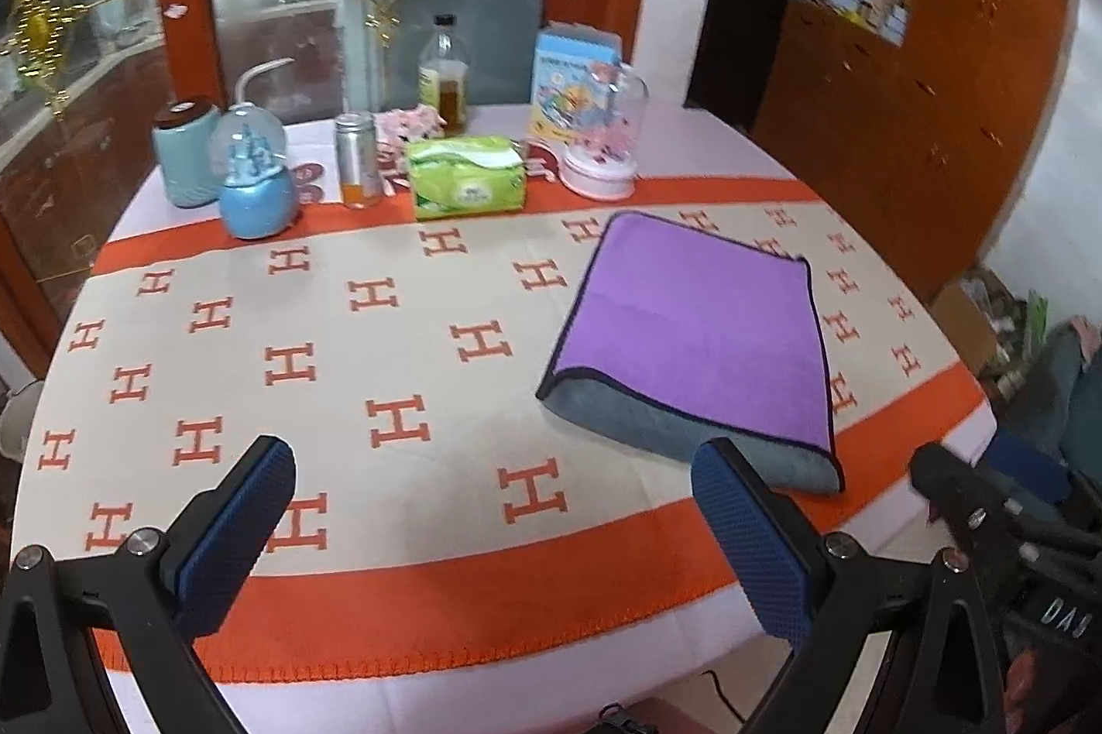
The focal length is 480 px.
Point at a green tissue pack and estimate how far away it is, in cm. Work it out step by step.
Pixel: (475, 174)
Endpoints: (410, 181), (524, 170)
Size in pixels = √((524 − 410)² + (181 − 170)²) = 115 px
Real size ≈ 13.3 cm
Distance = focal length × real size ÷ size in pixels = 480 × 13.3 ÷ 115 = 55.5 cm
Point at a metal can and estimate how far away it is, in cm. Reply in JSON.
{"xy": [355, 129], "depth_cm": 51.3}
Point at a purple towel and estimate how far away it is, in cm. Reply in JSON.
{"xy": [695, 324], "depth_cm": 45.7}
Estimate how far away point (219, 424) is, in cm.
34.9
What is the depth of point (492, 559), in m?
0.294
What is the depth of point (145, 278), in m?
0.467
